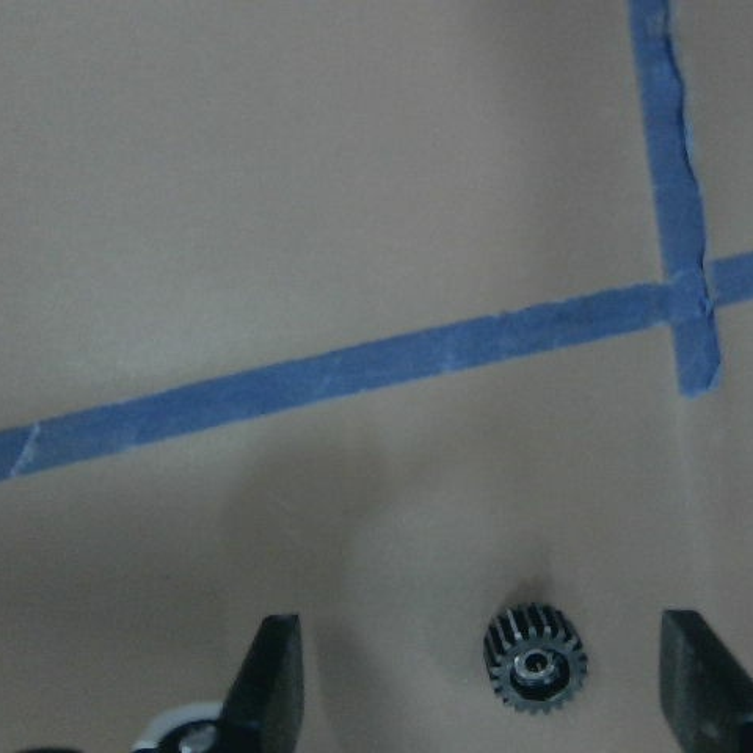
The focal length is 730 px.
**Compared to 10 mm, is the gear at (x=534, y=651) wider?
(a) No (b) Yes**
(b) Yes

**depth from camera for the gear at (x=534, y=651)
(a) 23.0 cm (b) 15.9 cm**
(b) 15.9 cm

